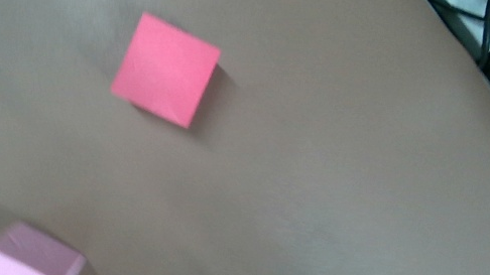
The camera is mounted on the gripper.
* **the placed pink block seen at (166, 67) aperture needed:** 2.3 inches
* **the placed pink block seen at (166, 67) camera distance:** 10.6 inches
